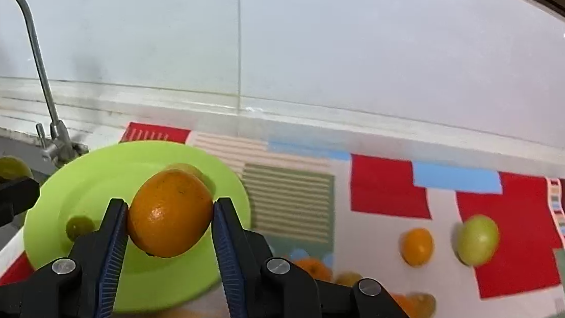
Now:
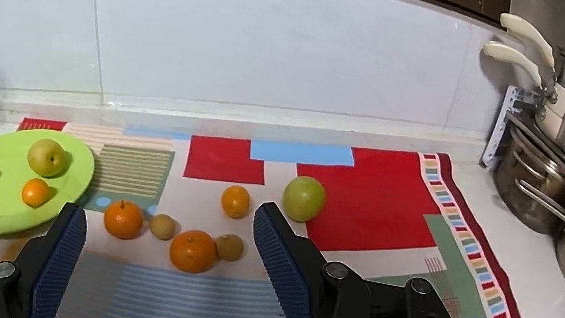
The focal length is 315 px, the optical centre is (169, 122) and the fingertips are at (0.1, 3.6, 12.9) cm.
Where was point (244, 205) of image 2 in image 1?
[428, 252]
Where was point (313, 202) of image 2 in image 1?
[490, 246]
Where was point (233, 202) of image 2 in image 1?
[419, 248]
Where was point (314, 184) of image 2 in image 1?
[490, 224]
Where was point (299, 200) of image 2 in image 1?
[478, 244]
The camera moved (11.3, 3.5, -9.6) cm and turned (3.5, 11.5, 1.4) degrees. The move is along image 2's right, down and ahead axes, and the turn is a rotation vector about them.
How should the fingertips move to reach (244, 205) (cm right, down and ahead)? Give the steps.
Same point in image 1: (428, 252)
Lens distortion: too large to triangulate
Estimated depth ≈ 32.1 cm
Right of the camera ≈ 7.9 cm
Down from the camera ≈ 8.9 cm
Offset = (right, down, depth) - fingertips = (7.9, 8.9, 32.1) - (0.1, 3.6, 12.9) = (7.8, 5.3, 19.2) cm
If I closed now, would that point be between the fingertips? no
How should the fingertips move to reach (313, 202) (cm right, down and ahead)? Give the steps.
Same point in image 1: (490, 246)
Lens distortion: too large to triangulate
Estimated depth ≈ 29.9 cm
Right of the camera ≈ 15.1 cm
Down from the camera ≈ 8.5 cm
Offset = (right, down, depth) - fingertips = (15.1, 8.5, 29.9) - (0.1, 3.6, 12.9) = (15.0, 4.9, 17.0) cm
If I closed now, would that point be between the fingertips? no
